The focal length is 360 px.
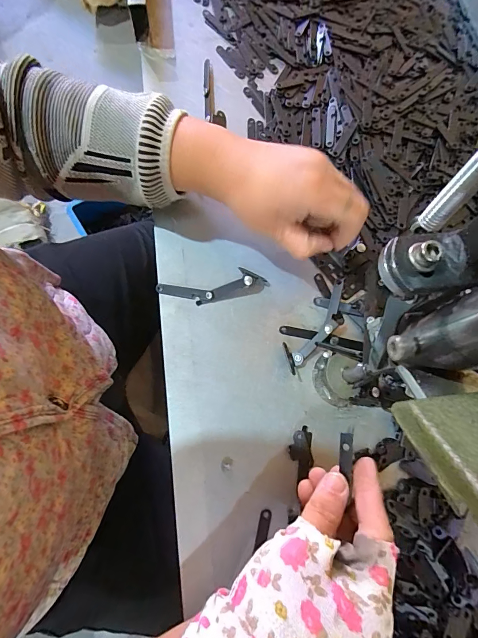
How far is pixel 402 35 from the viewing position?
416 mm

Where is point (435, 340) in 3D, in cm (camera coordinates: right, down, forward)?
(9.0, 1.0, 16.7)

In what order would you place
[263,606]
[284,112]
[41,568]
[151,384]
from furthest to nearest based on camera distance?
[151,384] → [284,112] → [41,568] → [263,606]

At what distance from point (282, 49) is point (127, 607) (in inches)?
25.00

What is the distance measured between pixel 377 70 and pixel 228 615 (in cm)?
50.4

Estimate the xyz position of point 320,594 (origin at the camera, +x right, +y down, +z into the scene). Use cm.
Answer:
(4.2, 14.0, 18.4)

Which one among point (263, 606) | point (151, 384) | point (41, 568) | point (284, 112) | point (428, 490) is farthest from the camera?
point (151, 384)

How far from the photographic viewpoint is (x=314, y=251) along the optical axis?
290 mm

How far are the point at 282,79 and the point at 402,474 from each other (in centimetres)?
41.4

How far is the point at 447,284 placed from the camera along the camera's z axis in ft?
0.491

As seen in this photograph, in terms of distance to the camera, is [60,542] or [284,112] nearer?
[60,542]

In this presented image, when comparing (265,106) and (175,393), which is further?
(265,106)

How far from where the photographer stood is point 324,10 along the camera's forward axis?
0.425 metres

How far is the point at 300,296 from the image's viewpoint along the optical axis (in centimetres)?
33.1

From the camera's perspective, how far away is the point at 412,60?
1.344ft

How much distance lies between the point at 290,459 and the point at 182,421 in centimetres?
9.3

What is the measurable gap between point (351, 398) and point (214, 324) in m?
0.133

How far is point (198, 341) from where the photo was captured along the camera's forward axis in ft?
1.036

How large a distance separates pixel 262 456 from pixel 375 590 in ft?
0.393

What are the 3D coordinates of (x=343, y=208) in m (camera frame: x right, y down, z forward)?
(0.076, -0.080, 0.261)

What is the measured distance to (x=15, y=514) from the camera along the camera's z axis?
0.220m

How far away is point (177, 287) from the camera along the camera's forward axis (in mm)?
326
